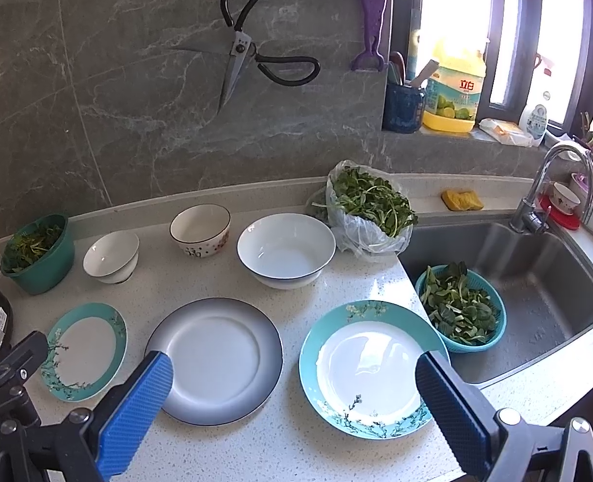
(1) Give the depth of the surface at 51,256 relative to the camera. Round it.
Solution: Its depth is about 42 centimeters.
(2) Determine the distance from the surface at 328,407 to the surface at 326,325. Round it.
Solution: Somewhere around 11 centimeters.
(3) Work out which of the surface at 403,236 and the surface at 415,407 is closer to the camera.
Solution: The surface at 415,407 is nearer the lens.
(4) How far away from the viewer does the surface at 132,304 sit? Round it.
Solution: Somewhere near 44 centimeters.
